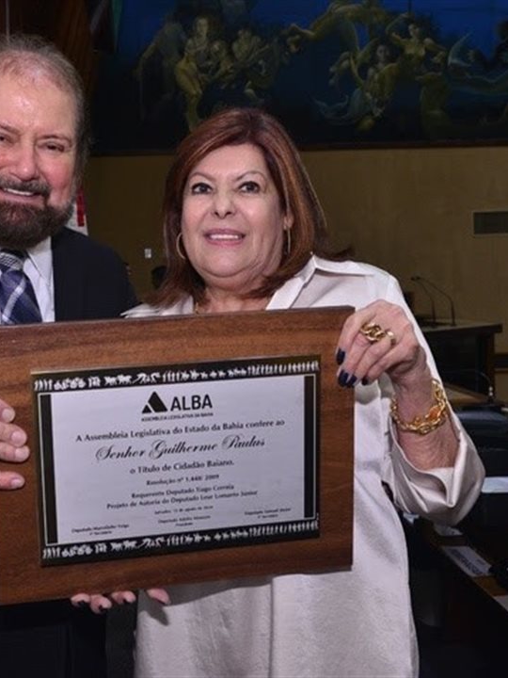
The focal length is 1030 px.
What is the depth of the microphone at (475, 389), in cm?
417.2
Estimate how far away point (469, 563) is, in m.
3.646
